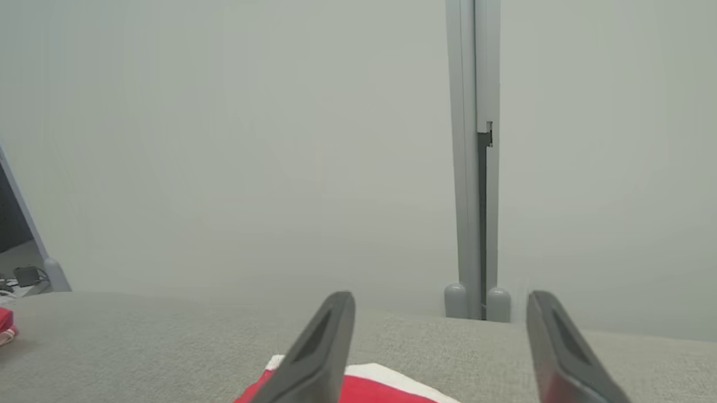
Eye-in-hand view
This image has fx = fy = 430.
| deeper of the point at (469, 53) and the point at (100, 148) | the point at (100, 148) |
| the point at (376, 95) depth | 65.4 cm |
| the point at (543, 33) range from camera | 53.7 cm |
| the point at (238, 60)/the point at (709, 254) closer to camera | the point at (709, 254) |
| the point at (451, 157) depth from viewpoint | 63.2 cm |
| estimated 3D distance, the point at (709, 254) to the point at (376, 95) | 51.7 cm |
| est. distance the point at (469, 53) to the point at (451, 157) | 14.0 cm |
